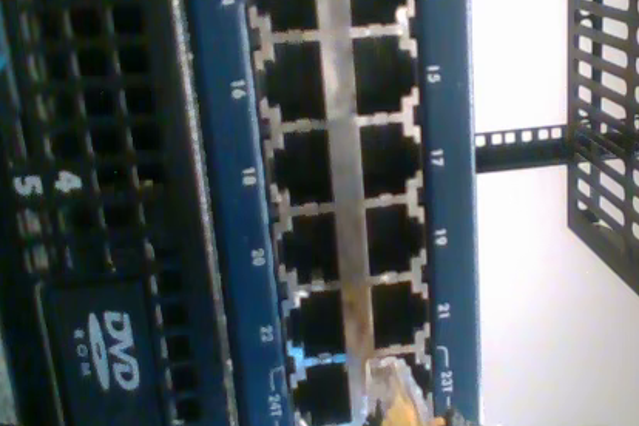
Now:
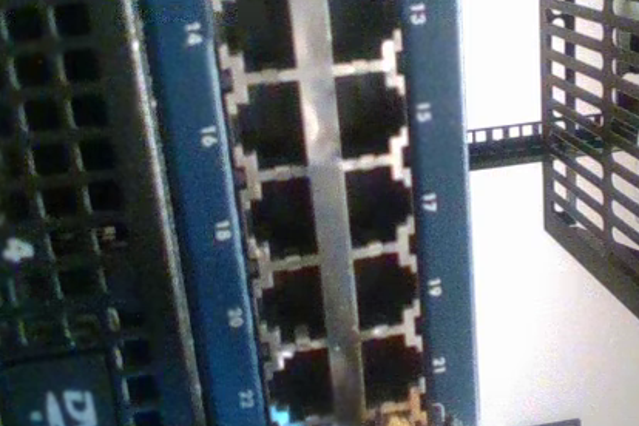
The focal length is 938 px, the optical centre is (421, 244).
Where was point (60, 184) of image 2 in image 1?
[107, 125]
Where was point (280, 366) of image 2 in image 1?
[296, 305]
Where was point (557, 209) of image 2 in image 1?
[581, 207]
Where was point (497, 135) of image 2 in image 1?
[526, 137]
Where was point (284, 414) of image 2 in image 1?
[299, 350]
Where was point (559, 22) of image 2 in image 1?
[587, 23]
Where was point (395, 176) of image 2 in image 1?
[406, 133]
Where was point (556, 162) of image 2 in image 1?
[581, 161]
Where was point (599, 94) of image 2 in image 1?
[623, 93]
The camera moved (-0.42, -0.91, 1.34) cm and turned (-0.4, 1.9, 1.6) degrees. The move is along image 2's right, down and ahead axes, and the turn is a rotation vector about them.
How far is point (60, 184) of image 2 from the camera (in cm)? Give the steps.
Match in image 1: (107, 125)
Lens distortion: small
Corrected for the turn = (107, 125) rotated by (0.4, -1.9, -1.6) degrees = (68, 126)
Shift in y = 126 - 184 = -58 px
Pixels from centre = 126 - 244 = -118 px
Depth = (focal length * move down - pixels from centre * move ahead) / shift = (938 * (-0.91) - (-118) * 1.34) / (-58) = (-853.58 - (-158.12)) / (-58) = -695.46 / (-58) = 12.0 cm
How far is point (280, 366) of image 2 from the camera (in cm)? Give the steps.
Match in image 1: (296, 305)
Lens distortion: small
Corrected for the turn = (296, 305) rotated by (0.4, -1.9, -1.6) degrees = (266, 303)
Shift in y = 303 - 366 = -63 px
Pixels from centre = 303 - 244 = 59 px
Depth = (focal length * move down - pixels from centre * move ahead) / shift = (938 * (-0.91) - 59 * 1.34) / (-63) = (-853.58 - 79.06) / (-63) = -932.64 / (-63) = 14.8 cm
